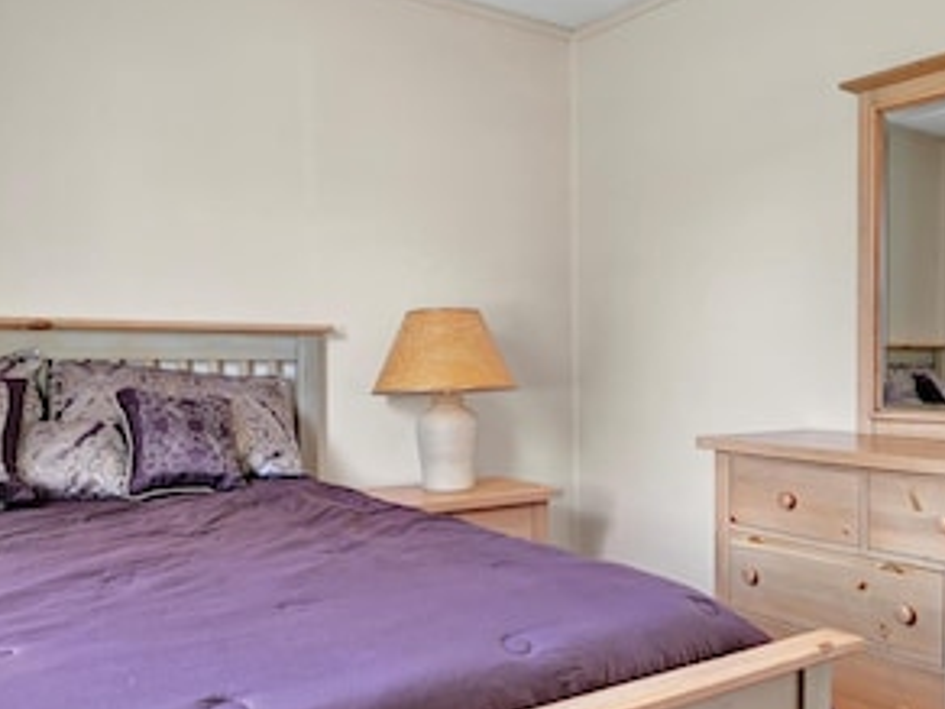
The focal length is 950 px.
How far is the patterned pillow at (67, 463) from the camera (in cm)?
243.8
